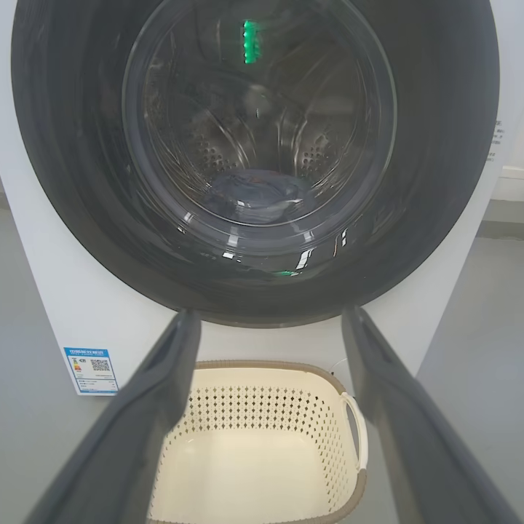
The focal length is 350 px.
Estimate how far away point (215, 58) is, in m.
0.361
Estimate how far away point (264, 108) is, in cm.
39.5
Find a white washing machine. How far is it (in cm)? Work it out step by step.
Pixel: (156, 118)
Endpoints: (7, 197), (489, 197)
Size in the image = 489 - 7 = 482 px
Physical size: about 56.2 cm
Distance = focal length * physical size / size in the image = 350 * 56.2 / 482 = 40.8 cm
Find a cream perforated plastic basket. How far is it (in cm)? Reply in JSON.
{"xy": [260, 463], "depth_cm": 52.3}
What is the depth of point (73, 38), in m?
0.302
